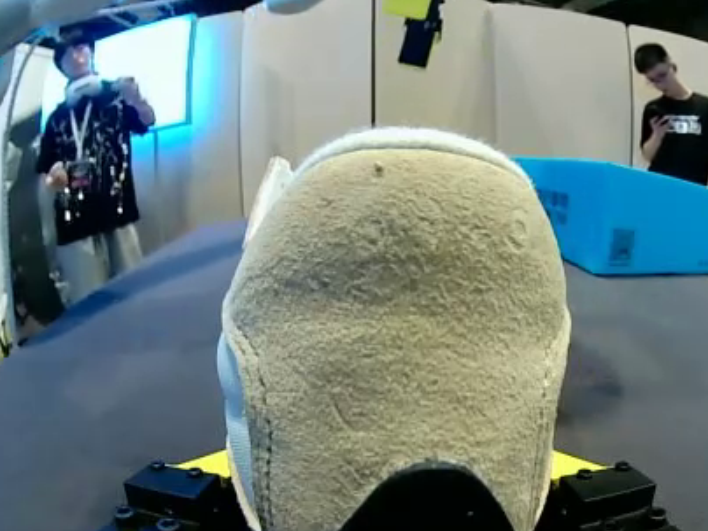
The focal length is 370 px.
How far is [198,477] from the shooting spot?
7.3 centimetres

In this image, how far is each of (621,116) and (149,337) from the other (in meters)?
2.216

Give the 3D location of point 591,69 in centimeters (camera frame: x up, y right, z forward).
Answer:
(112.4, 122.7, 148.9)

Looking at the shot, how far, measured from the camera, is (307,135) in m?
1.738

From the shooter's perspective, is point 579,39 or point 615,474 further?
point 579,39

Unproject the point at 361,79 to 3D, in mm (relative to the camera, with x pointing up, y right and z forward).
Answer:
(859, 18, 1549)

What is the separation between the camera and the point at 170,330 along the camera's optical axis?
28.0cm

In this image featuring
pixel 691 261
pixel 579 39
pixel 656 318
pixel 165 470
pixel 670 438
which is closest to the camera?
pixel 165 470

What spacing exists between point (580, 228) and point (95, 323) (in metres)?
0.569

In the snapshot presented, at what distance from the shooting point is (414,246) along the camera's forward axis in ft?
0.167

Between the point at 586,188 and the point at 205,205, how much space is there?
6.242 feet

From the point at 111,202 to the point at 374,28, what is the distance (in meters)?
1.350

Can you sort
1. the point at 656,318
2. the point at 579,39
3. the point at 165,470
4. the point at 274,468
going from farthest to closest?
the point at 579,39 > the point at 656,318 > the point at 165,470 > the point at 274,468

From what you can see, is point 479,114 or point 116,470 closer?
point 116,470

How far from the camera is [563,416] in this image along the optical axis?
15.7 centimetres

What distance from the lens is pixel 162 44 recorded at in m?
1.526

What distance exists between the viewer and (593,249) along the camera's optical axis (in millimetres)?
385

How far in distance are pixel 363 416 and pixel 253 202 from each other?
6.586 feet

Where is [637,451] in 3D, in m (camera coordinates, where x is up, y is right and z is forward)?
(-0.085, 0.134, 0.120)

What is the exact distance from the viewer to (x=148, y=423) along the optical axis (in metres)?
0.165

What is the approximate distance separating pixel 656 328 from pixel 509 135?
1770 millimetres

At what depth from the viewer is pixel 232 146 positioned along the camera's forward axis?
1.890 m

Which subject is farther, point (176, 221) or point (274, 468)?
point (176, 221)
